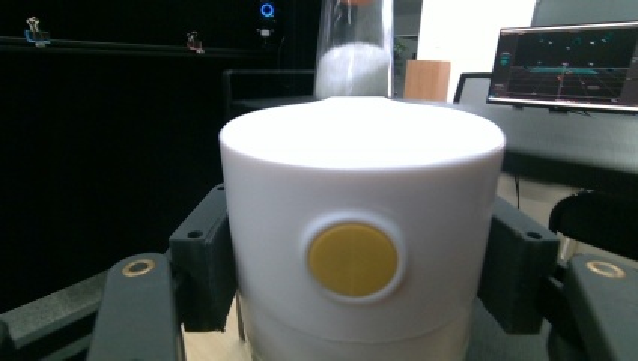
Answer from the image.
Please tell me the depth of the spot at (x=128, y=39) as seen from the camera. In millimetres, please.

Close to 1160 millimetres.

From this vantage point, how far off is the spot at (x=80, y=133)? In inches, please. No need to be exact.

I'd estimate 43 inches.

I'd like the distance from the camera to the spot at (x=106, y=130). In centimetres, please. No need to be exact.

I'd say 114 centimetres.

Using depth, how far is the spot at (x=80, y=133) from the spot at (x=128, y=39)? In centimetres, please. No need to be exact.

Best guess: 37 centimetres.

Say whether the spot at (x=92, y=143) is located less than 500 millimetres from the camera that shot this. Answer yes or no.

no

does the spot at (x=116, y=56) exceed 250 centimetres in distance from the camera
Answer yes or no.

no

